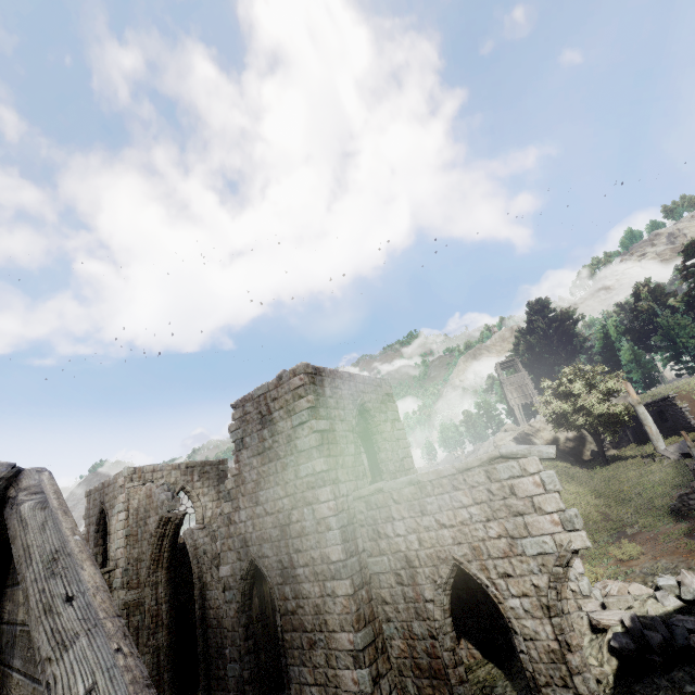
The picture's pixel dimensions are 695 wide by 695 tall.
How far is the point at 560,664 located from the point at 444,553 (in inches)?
118

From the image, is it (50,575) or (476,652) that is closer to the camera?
(50,575)

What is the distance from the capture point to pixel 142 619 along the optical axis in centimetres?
1564

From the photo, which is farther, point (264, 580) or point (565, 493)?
point (565, 493)

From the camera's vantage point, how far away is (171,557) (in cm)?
1612

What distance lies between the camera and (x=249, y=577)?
12211 mm

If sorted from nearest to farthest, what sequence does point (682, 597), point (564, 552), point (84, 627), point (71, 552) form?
point (84, 627) < point (71, 552) < point (564, 552) < point (682, 597)

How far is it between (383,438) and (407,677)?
7098mm

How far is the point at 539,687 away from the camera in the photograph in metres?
7.58

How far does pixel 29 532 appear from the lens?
300cm

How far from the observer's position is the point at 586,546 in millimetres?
7543

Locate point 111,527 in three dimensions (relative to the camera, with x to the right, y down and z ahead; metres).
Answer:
(-12.40, 9.44, 18.25)

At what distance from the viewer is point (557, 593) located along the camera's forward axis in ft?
25.3

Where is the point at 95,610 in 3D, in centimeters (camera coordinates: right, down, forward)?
(-170, 178, 235)

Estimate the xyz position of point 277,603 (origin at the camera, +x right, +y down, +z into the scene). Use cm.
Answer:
(-222, 811, 1102)

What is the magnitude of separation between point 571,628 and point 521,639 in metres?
1.11

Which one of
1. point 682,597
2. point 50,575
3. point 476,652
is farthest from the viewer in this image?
point 476,652

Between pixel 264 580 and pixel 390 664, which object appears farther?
pixel 264 580

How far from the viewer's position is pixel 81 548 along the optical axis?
2.91 metres

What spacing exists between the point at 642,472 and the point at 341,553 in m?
19.4

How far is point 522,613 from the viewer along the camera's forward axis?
805cm

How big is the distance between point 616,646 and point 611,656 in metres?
0.48

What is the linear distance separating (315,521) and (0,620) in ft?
25.3
